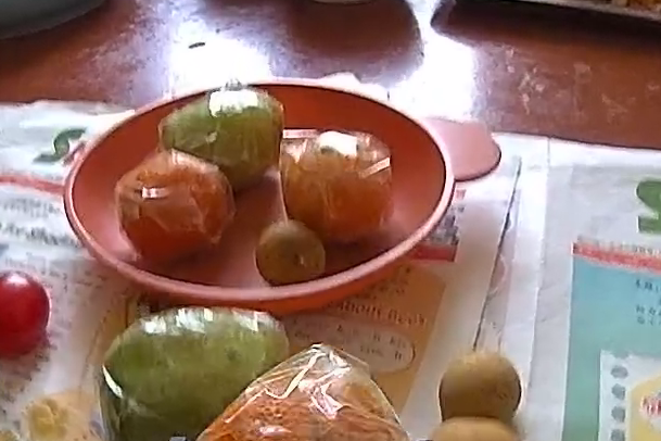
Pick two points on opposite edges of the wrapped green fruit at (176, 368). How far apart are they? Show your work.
Actual span ~ 4.8 cm
Opposite edges: (109, 427), (243, 311)
Span in the image = sqrt((243 - 109)**2 + (427 - 311)**2) = 177 px
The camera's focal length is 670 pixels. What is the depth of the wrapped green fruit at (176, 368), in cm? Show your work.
Depth = focal length * actual span / span in the image = 670 * 4.8 / 177 = 18.2 cm
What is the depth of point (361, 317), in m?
0.22
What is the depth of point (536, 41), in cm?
36.8
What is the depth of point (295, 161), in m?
0.23
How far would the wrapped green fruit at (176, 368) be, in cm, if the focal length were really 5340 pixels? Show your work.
Depth = focal length * actual span / span in the image = 5340 * 4.8 / 177 = 144.8 cm
